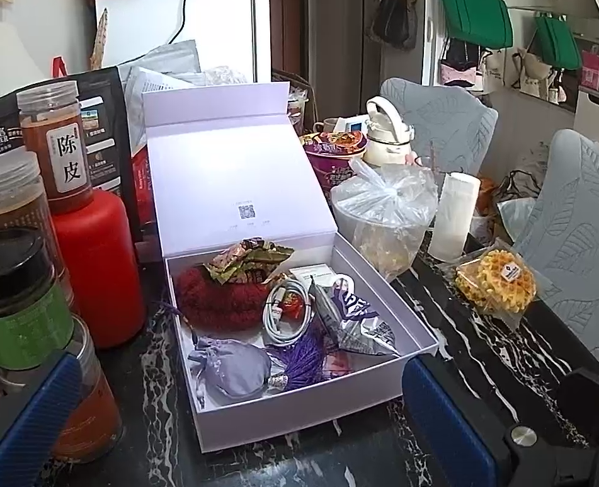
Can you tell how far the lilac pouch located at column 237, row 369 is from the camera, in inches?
Looks like 13.0 inches.
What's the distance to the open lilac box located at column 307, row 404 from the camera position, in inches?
The depth is 11.8 inches.
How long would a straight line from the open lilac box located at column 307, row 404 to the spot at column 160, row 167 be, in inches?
Around 14.3 inches.
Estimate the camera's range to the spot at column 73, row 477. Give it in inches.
I'd estimate 9.4 inches.
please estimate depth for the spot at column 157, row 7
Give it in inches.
Its depth is about 35.1 inches.
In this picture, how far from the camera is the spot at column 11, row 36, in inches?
Roughly 18.3 inches from the viewpoint.
